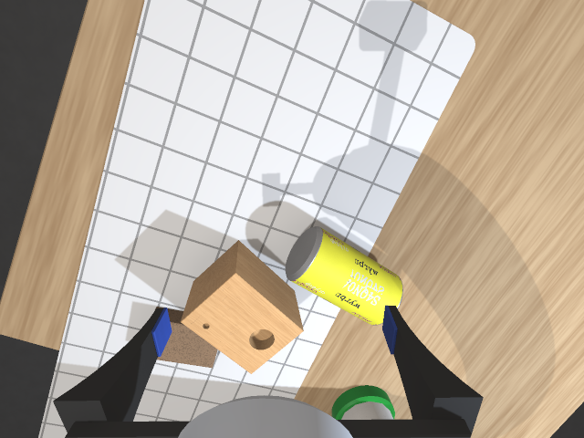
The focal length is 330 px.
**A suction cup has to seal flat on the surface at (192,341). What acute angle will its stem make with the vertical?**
approximately 0°

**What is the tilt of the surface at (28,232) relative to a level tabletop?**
approximately 0°

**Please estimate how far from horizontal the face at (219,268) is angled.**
approximately 90°

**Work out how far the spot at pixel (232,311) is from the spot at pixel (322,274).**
approximately 4 inches

